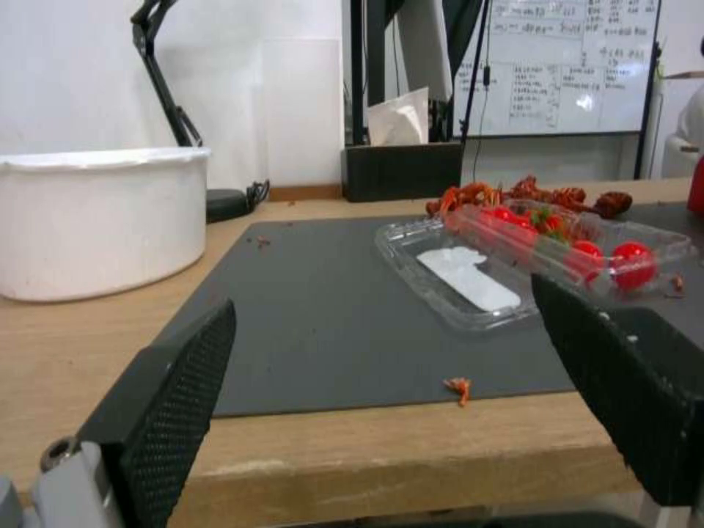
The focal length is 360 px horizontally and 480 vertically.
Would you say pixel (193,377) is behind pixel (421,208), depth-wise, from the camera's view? No
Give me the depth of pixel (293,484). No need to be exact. 15 cm
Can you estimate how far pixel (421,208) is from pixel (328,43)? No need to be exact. 30 cm
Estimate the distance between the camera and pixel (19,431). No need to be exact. 18 cm
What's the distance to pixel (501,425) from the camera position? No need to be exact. 16 cm
